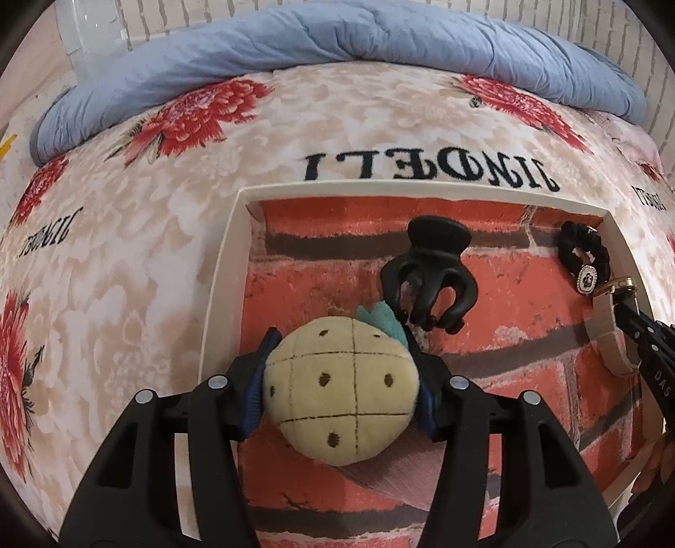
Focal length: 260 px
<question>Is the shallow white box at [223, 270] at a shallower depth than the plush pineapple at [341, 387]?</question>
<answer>no</answer>
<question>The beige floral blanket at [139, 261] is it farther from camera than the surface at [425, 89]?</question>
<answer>no</answer>
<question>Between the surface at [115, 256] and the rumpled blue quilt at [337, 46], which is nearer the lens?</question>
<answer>the surface at [115, 256]</answer>
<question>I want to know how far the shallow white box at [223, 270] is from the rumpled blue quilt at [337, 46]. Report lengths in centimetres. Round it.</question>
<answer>48 cm</answer>
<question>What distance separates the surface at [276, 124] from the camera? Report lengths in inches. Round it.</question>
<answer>10 in</answer>
